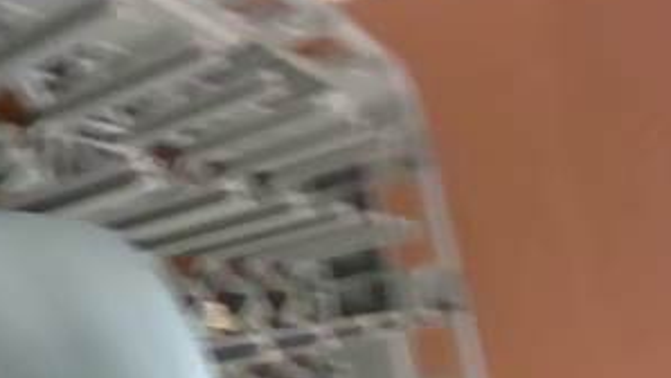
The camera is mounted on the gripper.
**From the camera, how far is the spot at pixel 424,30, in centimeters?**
About 64.2 centimeters.

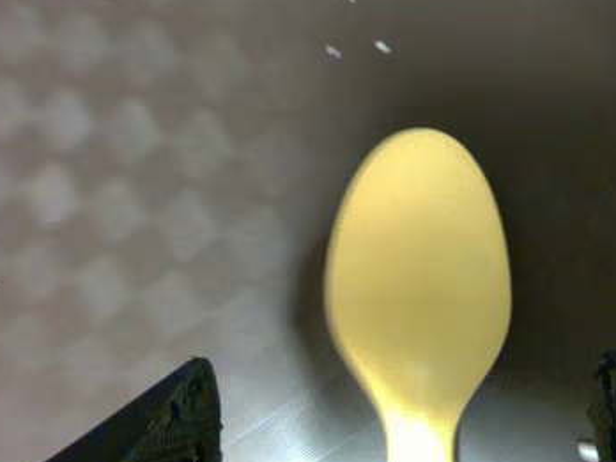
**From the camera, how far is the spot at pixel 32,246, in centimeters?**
About 14.4 centimeters.

